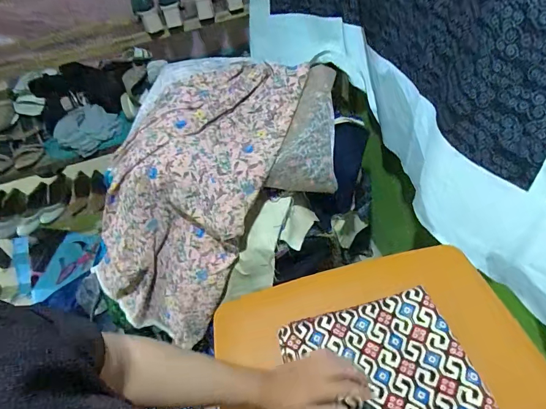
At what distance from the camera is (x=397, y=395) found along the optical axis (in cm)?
53.1

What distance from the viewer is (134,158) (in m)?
0.824

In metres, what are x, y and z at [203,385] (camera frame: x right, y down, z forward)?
(-0.083, 0.216, 0.446)

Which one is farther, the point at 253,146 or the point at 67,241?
the point at 67,241

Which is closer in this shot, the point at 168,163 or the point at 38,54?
the point at 168,163

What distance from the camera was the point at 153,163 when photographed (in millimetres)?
788

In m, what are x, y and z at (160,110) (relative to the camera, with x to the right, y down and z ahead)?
(-0.260, -0.218, 0.864)

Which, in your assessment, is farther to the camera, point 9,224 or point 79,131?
point 9,224

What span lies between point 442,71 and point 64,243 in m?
1.678

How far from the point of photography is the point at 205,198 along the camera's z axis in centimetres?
78.4

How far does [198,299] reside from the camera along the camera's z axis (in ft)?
2.901

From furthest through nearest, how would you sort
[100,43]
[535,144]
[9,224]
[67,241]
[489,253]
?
[67,241]
[9,224]
[100,43]
[489,253]
[535,144]

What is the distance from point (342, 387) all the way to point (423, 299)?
0.217 metres

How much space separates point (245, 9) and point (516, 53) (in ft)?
2.948

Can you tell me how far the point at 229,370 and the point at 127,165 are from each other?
0.537 m

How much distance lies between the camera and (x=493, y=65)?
21.00 inches

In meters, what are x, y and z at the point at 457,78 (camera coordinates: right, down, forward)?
(0.309, -0.211, 0.625)

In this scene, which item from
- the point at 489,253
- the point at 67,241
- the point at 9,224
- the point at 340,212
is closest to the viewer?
the point at 489,253

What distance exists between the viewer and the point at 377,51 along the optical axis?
0.969 meters

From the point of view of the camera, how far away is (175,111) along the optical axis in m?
0.840

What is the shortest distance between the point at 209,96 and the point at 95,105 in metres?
0.598

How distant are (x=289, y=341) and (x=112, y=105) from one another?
104.5 centimetres

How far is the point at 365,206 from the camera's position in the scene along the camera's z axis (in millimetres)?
1245
